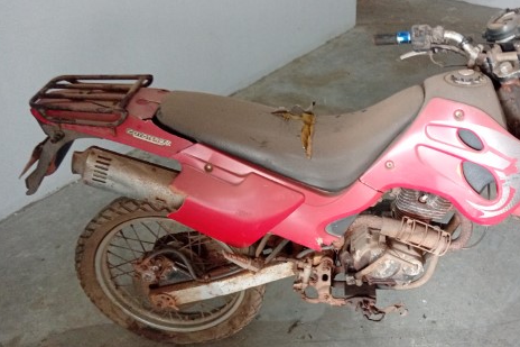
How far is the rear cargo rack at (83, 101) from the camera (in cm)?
148.8
